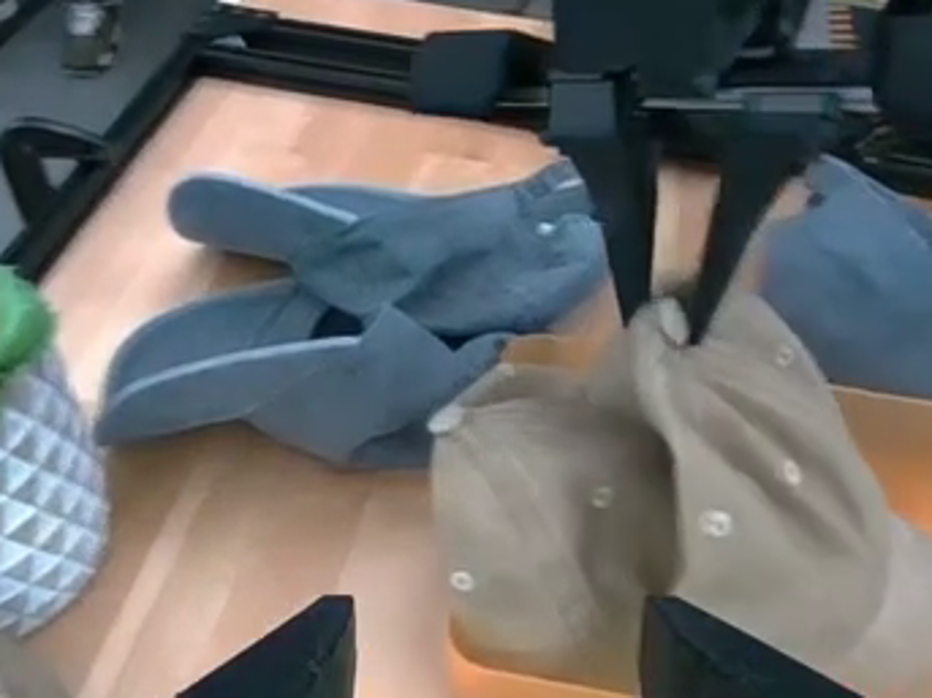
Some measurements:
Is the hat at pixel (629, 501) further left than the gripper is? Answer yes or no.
No.
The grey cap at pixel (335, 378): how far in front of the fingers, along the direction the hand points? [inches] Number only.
12
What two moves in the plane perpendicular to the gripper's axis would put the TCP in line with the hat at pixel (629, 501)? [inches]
right 3; down 3
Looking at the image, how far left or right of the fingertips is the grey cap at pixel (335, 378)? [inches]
left 2
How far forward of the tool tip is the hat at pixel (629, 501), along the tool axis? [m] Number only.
0.22
